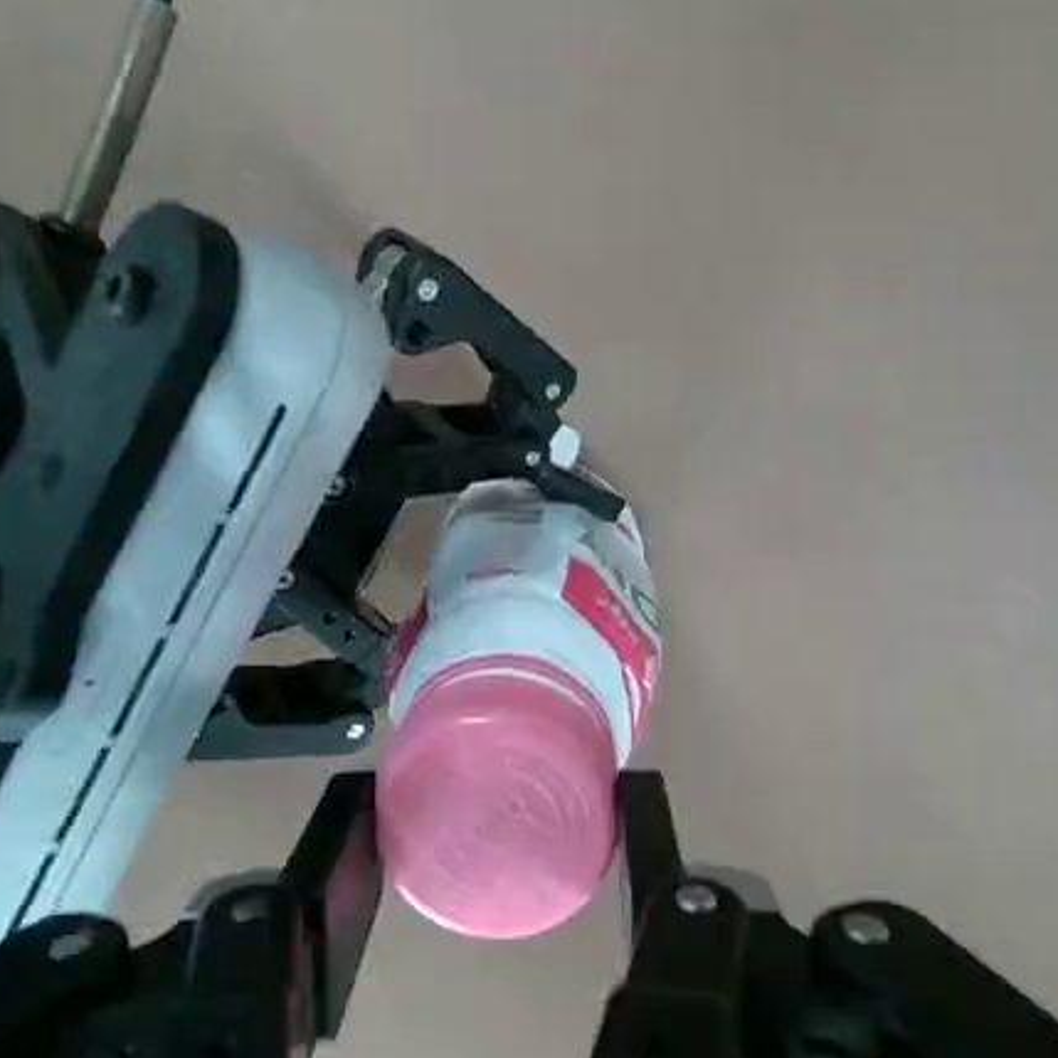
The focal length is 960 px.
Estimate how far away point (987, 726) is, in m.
0.351
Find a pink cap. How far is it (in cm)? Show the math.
Location: (499, 765)
Edges: (496, 659), (496, 938)
Apparent size = 938 - 659 = 279 px
Real size ≈ 4.2 cm
Depth = focal length · real size / apparent size = 960 · 4.2 / 279 = 14.5 cm
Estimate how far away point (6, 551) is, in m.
0.120
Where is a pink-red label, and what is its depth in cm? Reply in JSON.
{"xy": [593, 595], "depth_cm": 19.7}
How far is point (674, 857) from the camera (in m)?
0.120
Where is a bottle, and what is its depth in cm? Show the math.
Location: (529, 649)
Edges: (393, 683), (632, 743)
Apparent size = √((632 - 393)² + (743 - 683)²) = 246 px
Real size ≈ 4.6 cm
Depth = focal length · real size / apparent size = 960 · 4.6 / 246 = 18.0 cm
